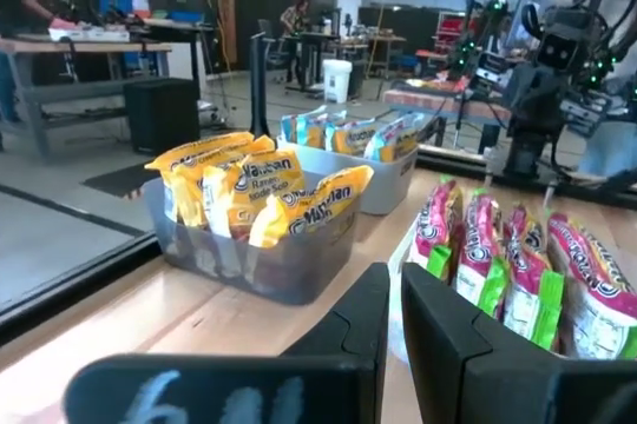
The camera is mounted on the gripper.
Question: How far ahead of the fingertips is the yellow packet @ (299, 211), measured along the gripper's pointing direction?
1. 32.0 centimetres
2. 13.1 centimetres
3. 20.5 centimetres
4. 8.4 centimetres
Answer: 3

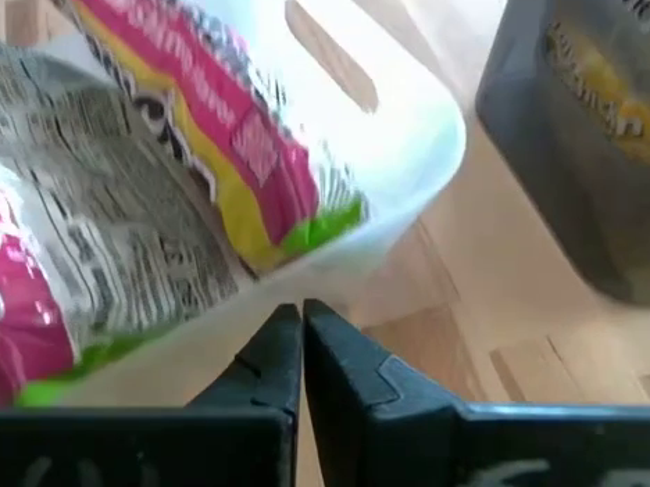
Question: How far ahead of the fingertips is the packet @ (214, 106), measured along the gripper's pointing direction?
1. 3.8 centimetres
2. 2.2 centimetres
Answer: 1

